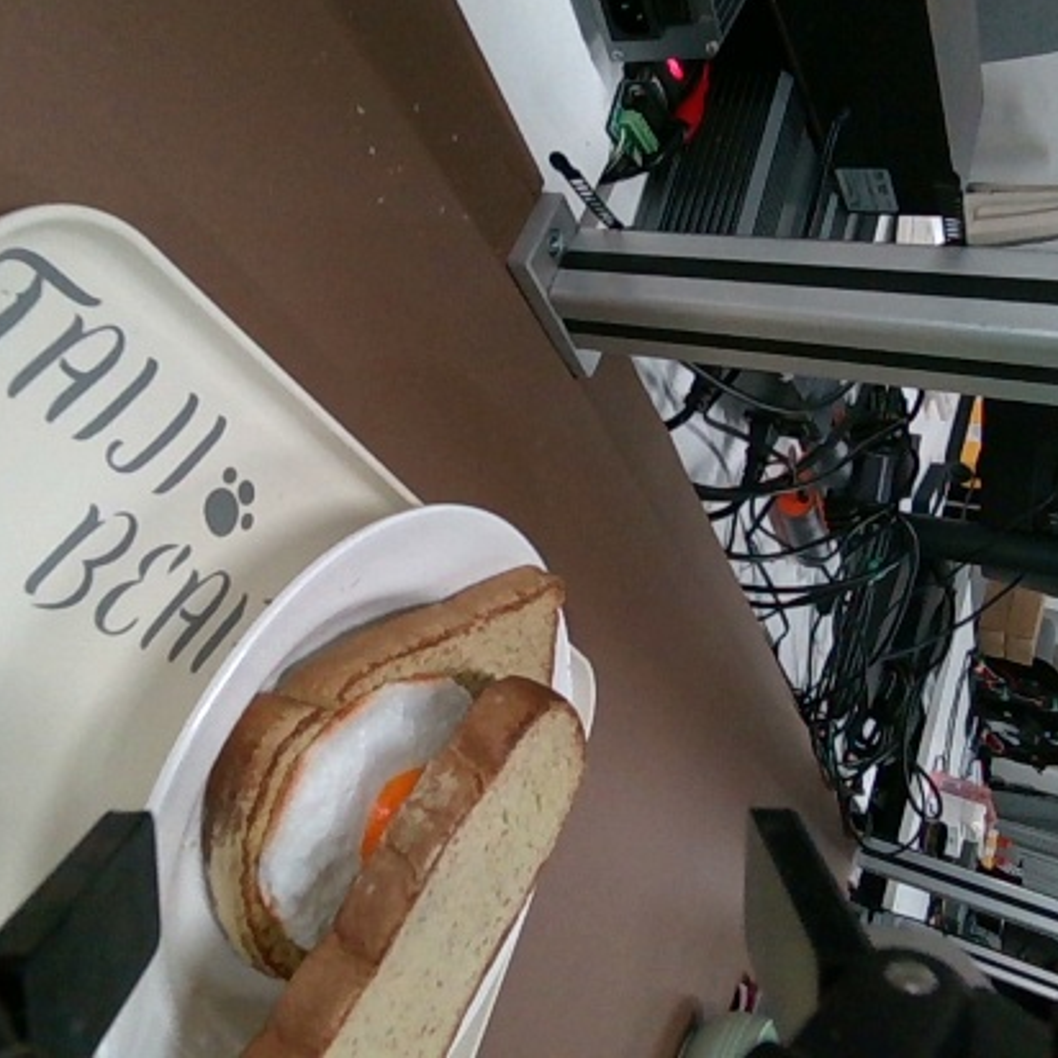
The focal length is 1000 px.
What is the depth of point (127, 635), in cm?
26.2
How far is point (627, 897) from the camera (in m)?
0.614
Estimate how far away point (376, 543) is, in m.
0.295
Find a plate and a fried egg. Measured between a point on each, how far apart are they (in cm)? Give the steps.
Plate: pixel (204, 1000), depth ≈ 30.2 cm
Fried egg: pixel (358, 774), depth ≈ 30.0 cm
Offset in the image plane ≈ 8.5 cm
Depth offset = 30.2 - 30.0 = 0.2 cm
Straight-line distance = sqrt(offset in the image plane^2 + depth offset^2) = sqrt(8.5^2 + 0.2^2) = 8.5 cm
